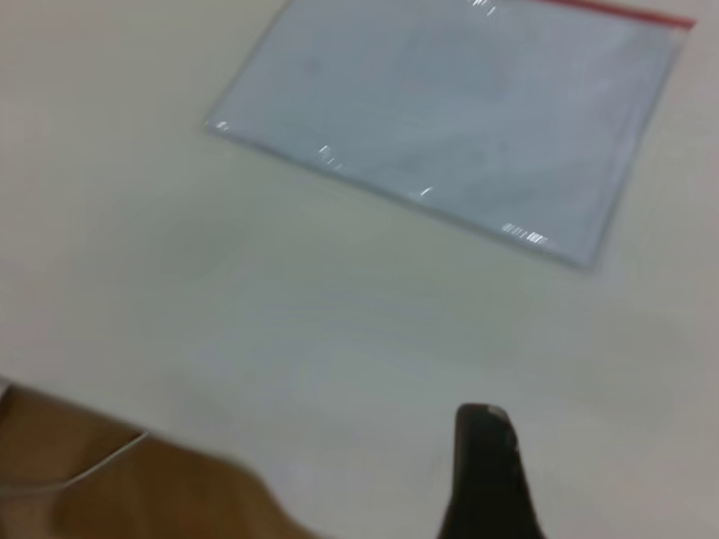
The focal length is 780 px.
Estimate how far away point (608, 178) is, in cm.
57.7
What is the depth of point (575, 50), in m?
0.636
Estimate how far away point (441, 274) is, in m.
0.545
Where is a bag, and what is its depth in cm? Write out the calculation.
Pixel: (458, 110)
Endpoints: (281, 13), (637, 144)
Span in pixels = √((637 - 281)² + (144 - 13)²) = 379 px
Real span ≈ 30.8 cm
Depth = focal length × real span / span in pixels = 780 × 30.8 / 379 = 63.4 cm
